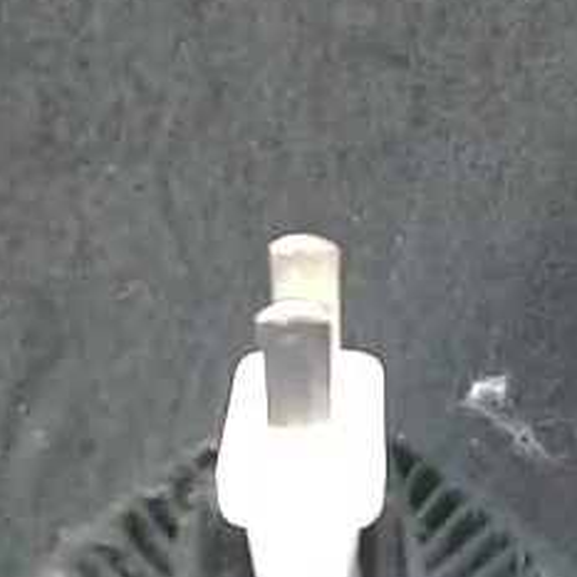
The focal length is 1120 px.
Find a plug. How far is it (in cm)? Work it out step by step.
Location: (300, 469)
Endpoints: (220, 464), (383, 494)
Apparent span = sqrt((383 - 220)**2 + (494 - 464)**2) = 166 px
Real span ~ 1.7 cm
Depth = focal length * real span / apparent span = 1120 * 1.7 / 166 = 11.5 cm
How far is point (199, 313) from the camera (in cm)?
17.3
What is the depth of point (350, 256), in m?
0.174
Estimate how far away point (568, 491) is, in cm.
17.3
